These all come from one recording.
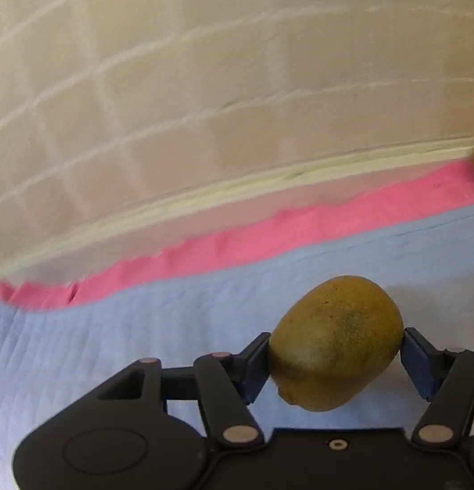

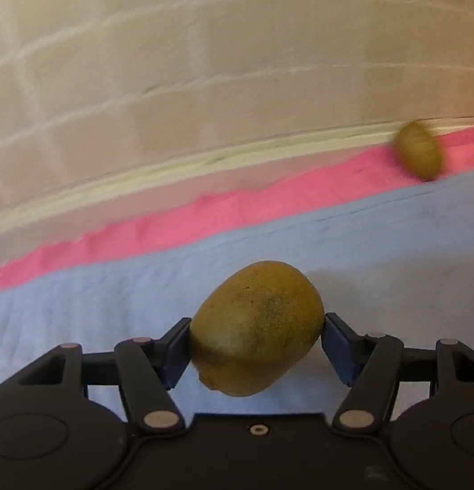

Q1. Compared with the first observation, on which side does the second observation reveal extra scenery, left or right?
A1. Right

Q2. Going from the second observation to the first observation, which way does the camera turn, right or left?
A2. Left

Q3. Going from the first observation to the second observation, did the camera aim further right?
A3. Yes

